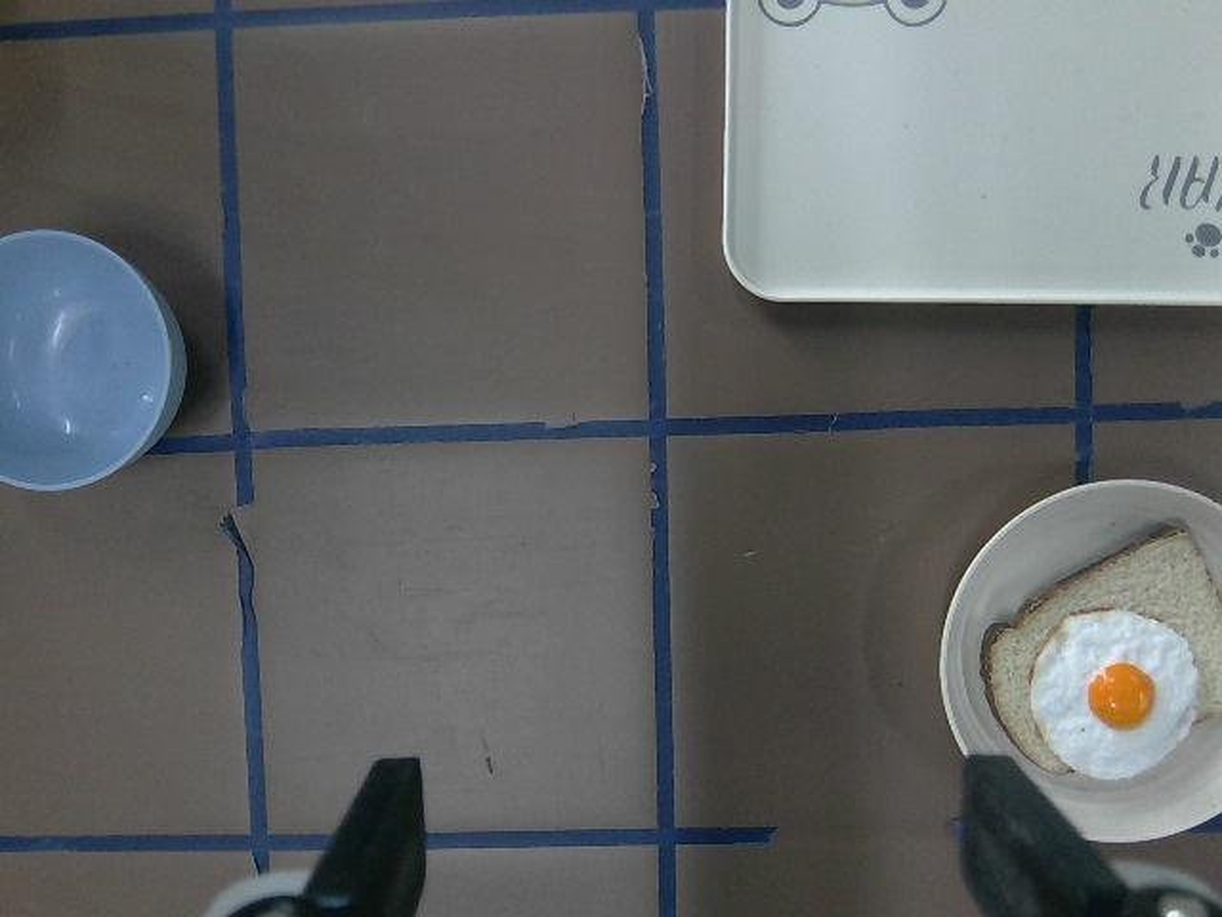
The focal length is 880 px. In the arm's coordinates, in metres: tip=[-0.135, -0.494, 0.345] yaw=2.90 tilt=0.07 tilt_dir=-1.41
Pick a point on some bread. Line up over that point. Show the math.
Bread: pixel (1159, 581)
Going straight down, the gripper lands at: (655, 536)
Offset right in the image ≈ 0.275 m
Offset up in the image ≈ -0.025 m
Image right, in the arm's axes = (cos(yaw), sin(yaw)) = (cos(2.90), sin(2.90)) = (-0.971, 0.239)
Image up, in the arm's axes = (-sin(yaw), cos(yaw)) = (-0.239, -0.971)
Move = offset right × image right + offset up × image up = 0.275 × (-0.971, 0.239) + (-0.025) × (-0.239, -0.971) = (-0.261, 0.090) m
Target = tip + move = (-0.135, -0.494) + (-0.261, 0.090) = (-0.396, -0.404) m
Length of the move = √((-0.261)² + 0.090²) = 0.276 m
Lined up before moving (within 0.02 m)? 0.276 ≥ 0.02, so no
